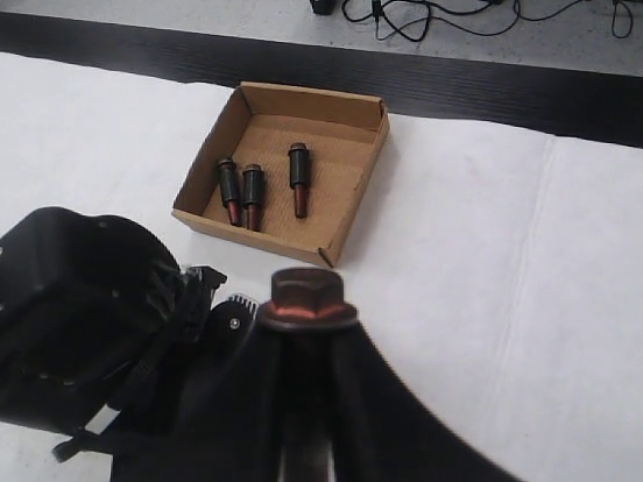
1. How far away does the box at [336, 141] sit from the point where this was shot? No need to be exact. Answer in a sentence.
Seen from the camera, the box at [336, 141] lies at a depth of 54 cm.
2. Tell me the distance from the viewpoint to the bolt at [306, 300]. No need to be exact. Answer in a sentence.
In this image, the depth of the bolt at [306, 300] is roughly 11 cm.
3. Does the surface at [64, 157] lie beyond 40 cm of the camera? True or false?
true
4. I want to know how far the box at [336, 141] is from the bolt at [306, 300]. No need to be exact. Answer in a sentence.
The box at [336, 141] and the bolt at [306, 300] sit about 45 cm from each other.
5. Find the distance between the surface at [131, 456] and the camera. No need to be exact. Answer in a sentence.
The surface at [131, 456] sits 29 cm from the camera.
6. Answer this for the image: the surface at [525, 394] closer to the camera than the surface at [46, 298]? True or false?
false
7. Which is the more distant of the surface at [432, 1] and the surface at [336, 325]? Answer in a sentence.
When the surface at [432, 1] and the surface at [336, 325] are compared by camera distance, the farther is the surface at [432, 1].
8. Compute the depth of the surface at [642, 341] in camera coordinates. No need to be exact. Answer in a sentence.
The surface at [642, 341] has a depth from the camera of 40 cm.
